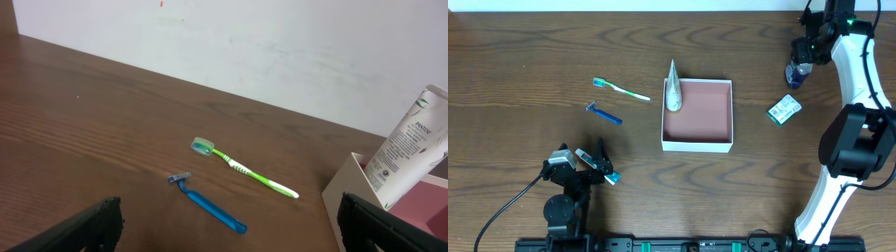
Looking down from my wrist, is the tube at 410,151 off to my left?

Nope.

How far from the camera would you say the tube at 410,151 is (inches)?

9.4 inches.

